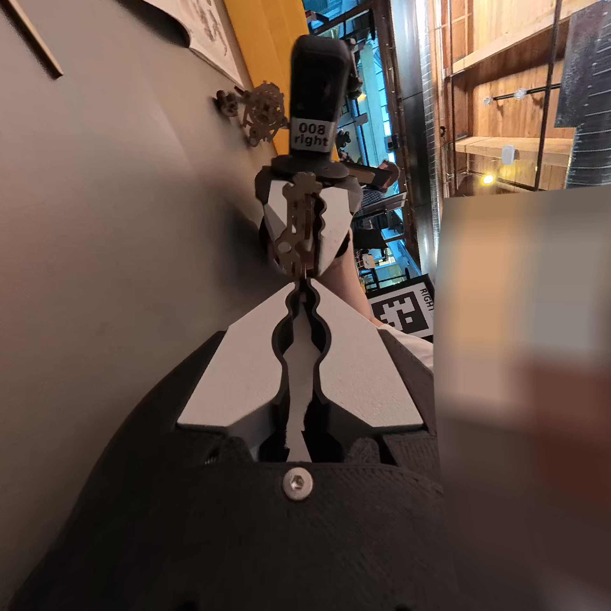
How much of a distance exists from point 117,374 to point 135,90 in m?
0.15

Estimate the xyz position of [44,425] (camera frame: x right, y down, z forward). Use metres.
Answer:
(-0.074, 0.034, 0.072)

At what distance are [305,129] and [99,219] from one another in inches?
7.96

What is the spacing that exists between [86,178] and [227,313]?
100 mm

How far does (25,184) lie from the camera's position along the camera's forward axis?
0.268 feet

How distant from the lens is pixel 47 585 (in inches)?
1.65

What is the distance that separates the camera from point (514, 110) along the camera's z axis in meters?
3.84

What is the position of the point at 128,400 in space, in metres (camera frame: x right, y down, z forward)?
(-0.067, 0.036, 0.097)

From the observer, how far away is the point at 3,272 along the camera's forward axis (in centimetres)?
7.2

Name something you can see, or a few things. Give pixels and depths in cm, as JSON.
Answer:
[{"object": "gear assembly", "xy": [263, 110], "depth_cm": 29.6}]

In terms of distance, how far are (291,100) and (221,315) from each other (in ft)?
0.62

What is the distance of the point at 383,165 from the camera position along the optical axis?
5.035ft

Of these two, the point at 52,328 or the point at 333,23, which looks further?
the point at 333,23

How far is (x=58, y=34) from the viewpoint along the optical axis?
0.10 metres

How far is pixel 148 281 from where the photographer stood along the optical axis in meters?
0.12

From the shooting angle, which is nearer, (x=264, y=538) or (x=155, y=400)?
(x=264, y=538)

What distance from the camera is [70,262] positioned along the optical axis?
0.09 meters

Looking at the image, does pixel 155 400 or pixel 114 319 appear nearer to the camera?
pixel 155 400
